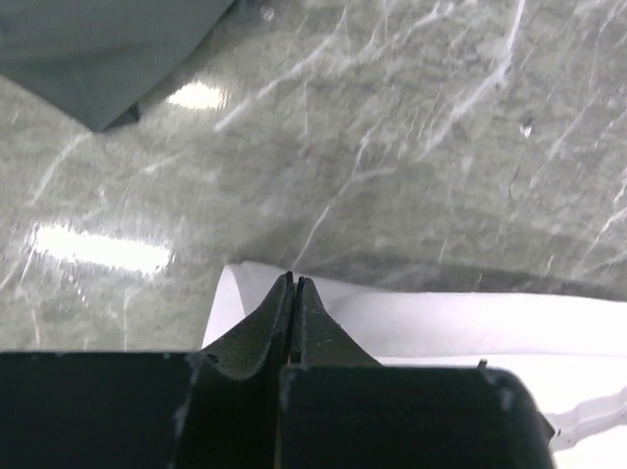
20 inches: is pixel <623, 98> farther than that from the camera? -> nope
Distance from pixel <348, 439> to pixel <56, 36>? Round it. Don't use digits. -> seven inches
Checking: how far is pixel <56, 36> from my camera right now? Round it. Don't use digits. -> six inches
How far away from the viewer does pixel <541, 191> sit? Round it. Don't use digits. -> eleven inches
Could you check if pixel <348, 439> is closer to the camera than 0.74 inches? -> nope
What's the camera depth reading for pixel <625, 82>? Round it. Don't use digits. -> eleven inches
